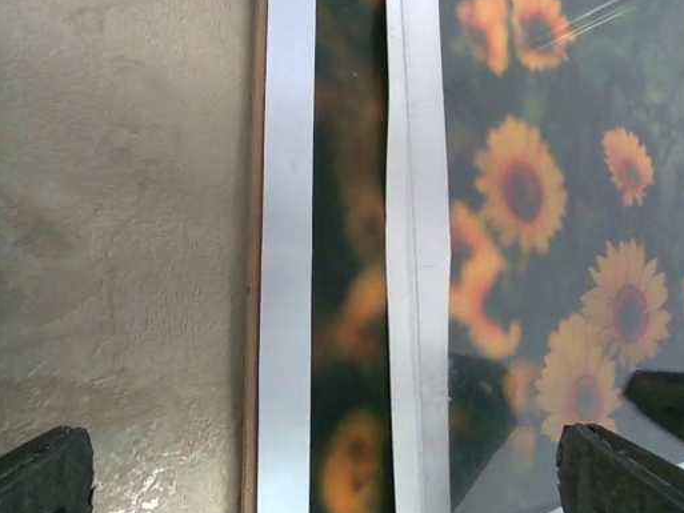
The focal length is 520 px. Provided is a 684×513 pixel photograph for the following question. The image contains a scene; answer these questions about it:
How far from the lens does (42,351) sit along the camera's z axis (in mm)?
115

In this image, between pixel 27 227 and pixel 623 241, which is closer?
pixel 27 227

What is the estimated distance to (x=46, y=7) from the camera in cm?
12.3

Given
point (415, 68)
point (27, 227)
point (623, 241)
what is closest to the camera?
point (27, 227)

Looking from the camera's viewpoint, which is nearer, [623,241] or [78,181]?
[78,181]

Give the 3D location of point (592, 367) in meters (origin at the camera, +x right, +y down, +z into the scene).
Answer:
(0.109, 0.048, 0.230)

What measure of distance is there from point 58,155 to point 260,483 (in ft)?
0.320

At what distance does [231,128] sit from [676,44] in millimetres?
288

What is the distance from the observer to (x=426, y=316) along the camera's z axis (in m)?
0.176

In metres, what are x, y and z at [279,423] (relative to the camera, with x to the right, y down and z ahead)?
(-0.017, 0.046, 0.141)

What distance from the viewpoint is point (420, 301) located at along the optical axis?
175 mm

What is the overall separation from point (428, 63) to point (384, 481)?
14.2cm

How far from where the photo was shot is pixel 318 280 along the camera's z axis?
153 millimetres

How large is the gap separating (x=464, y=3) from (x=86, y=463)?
199mm

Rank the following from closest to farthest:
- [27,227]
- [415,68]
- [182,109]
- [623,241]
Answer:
[27,227]
[182,109]
[415,68]
[623,241]

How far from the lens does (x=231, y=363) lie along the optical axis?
0.141 metres

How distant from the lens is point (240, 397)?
0.464 ft

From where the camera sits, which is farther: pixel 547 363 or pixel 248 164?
pixel 547 363

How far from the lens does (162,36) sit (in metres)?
0.139

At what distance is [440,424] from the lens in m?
0.175

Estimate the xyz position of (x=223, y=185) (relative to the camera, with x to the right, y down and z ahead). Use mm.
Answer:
(-33, -20, 145)

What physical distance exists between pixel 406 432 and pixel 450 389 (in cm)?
2.4

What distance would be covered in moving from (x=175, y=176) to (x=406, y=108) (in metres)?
0.084
